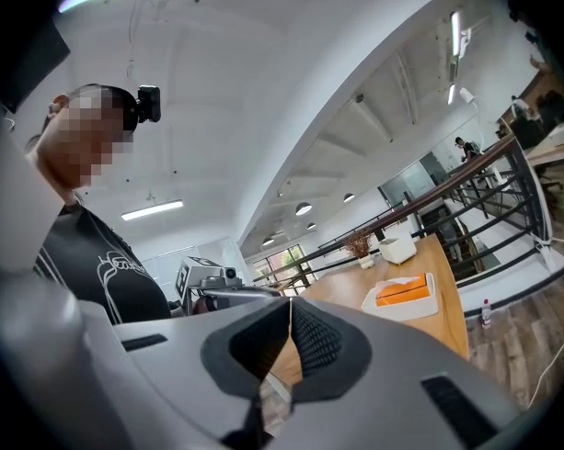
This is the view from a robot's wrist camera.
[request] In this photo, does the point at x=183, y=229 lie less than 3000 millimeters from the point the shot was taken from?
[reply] no
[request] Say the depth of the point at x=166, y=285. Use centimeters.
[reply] Looks like 313.9 centimeters.
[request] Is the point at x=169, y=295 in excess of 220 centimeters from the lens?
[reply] yes
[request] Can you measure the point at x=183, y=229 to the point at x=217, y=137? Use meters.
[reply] 2.881 meters
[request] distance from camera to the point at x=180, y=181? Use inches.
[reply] I'd say 132.1 inches.
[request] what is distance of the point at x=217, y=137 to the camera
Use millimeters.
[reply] 2847 millimeters or so.
